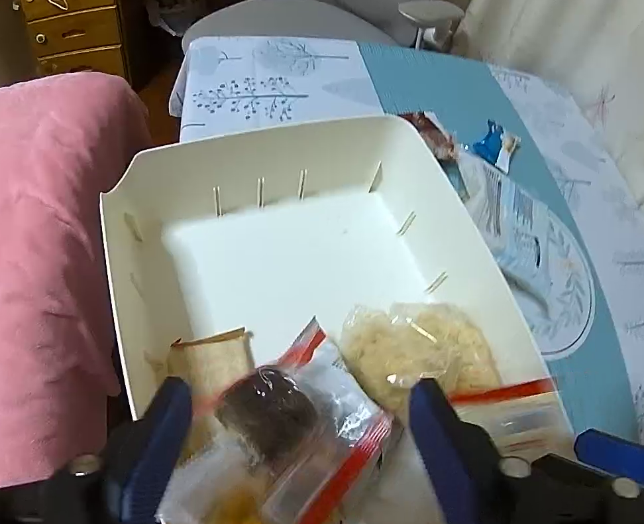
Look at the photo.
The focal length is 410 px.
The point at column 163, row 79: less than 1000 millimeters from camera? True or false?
False

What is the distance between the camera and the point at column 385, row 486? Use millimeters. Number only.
242

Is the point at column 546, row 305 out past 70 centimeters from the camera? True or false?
False

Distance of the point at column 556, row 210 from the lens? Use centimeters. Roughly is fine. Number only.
45

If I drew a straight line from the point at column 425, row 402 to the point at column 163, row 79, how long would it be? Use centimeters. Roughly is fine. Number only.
160

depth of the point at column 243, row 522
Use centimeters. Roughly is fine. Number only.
17

